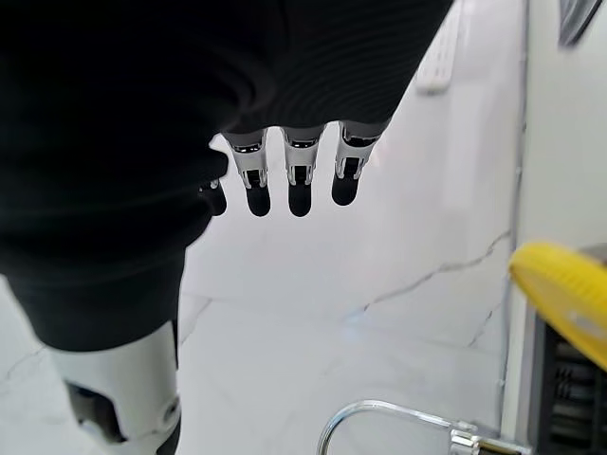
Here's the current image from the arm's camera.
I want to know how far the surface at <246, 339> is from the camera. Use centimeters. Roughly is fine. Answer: 76
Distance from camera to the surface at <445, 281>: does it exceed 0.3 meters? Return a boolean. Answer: true
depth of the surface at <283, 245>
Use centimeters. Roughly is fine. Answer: 75
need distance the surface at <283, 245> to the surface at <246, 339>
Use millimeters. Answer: 257
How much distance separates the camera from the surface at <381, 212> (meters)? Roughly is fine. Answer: 0.67
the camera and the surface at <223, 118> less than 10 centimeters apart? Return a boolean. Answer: true
